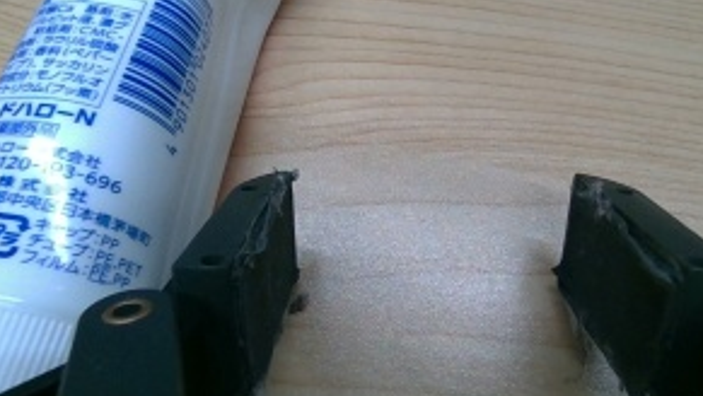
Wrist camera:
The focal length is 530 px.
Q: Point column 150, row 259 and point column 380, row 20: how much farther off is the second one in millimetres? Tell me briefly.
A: Estimated 63 mm.
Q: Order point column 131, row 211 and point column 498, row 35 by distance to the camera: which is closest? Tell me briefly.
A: Point column 131, row 211, I think.
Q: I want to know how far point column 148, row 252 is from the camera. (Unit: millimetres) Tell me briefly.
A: 80 mm from the camera.
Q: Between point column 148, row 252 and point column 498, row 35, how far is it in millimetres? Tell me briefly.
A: approx 105 mm
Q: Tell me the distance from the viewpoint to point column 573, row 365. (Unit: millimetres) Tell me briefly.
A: 98 mm.
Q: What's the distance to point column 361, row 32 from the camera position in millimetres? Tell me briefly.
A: 141 mm.
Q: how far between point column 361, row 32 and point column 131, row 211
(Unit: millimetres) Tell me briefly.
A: Best guess: 85 mm.
